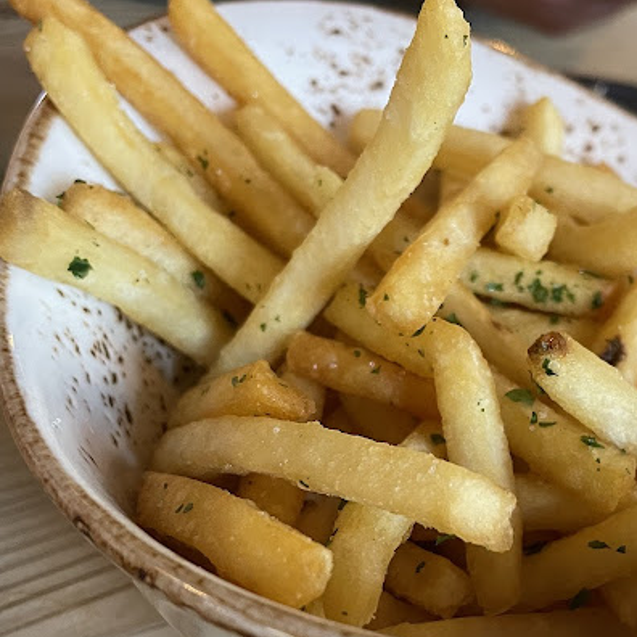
### Would the french fry at (x=367, y=182) be more than 400 millimetres from the camera in this shot? True or false?
False

### What is the depth value of point (x=472, y=589)?
Around 324 millimetres

### Give an estimate of the distance between the french fry at (x=367, y=182) and point (x=404, y=464).
Around 68 millimetres

### What's the spatial distance between point (x=468, y=521) and point (x=472, y=589)?
Around 31 millimetres

### In this picture, how far from the camera is point (x=364, y=554)?
Around 308 millimetres

### does the camera sit more than 100 millimetres from point (x=404, y=464)
True or false?
True

### How far into the scene is point (x=468, y=521), counting from the camera?
Around 298 millimetres

